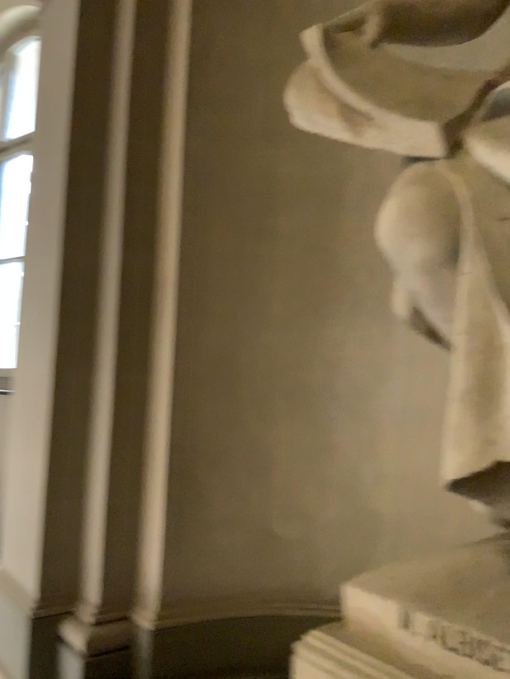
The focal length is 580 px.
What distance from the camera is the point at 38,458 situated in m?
2.41

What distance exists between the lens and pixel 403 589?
1.52 meters

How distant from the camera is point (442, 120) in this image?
1.31 m

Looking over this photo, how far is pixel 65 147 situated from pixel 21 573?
1827 millimetres

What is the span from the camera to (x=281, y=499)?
2491 millimetres

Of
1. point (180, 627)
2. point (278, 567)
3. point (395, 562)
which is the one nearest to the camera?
point (395, 562)

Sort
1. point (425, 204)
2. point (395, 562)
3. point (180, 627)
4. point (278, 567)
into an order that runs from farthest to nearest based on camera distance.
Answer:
1. point (278, 567)
2. point (180, 627)
3. point (395, 562)
4. point (425, 204)

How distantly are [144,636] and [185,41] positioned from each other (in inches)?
95.5

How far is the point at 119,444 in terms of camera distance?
2430 mm

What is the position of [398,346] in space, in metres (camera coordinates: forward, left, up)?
(2.46, -0.60, -0.03)

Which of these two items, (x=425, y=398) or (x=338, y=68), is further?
(x=425, y=398)

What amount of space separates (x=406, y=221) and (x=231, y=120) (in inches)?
60.7

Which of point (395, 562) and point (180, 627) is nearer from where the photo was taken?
point (395, 562)

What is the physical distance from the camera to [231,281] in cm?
252

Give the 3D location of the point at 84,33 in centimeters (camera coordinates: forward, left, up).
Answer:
(258, 75, 136)

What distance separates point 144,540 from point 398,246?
169 cm

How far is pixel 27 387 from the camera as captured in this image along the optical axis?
2.48 metres

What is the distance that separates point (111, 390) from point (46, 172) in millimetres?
1040

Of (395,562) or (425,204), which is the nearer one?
(425,204)

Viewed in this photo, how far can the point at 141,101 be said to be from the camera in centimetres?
253

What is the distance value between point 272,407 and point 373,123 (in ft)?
4.66

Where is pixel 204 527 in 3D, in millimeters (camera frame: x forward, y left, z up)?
(2406, 207, -772)

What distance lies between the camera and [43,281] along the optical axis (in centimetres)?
249
